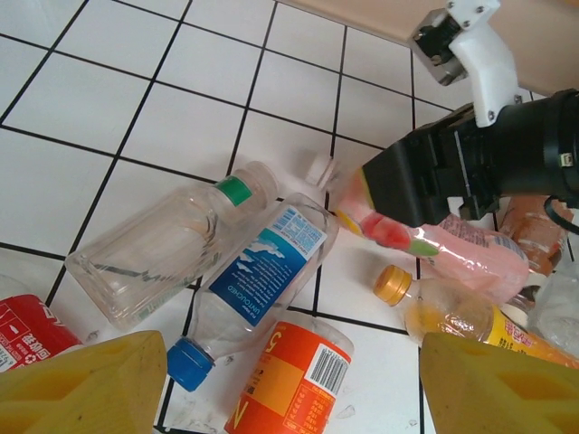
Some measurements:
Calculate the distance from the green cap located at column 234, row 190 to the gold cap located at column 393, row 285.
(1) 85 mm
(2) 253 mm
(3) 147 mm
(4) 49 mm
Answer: 3
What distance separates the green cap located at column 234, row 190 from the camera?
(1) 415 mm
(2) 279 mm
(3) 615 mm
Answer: 2
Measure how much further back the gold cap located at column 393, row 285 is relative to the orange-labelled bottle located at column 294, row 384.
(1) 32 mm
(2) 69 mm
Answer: 2
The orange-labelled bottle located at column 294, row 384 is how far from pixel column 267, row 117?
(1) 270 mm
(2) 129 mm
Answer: 1
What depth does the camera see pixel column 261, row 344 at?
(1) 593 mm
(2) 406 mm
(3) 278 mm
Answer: 3
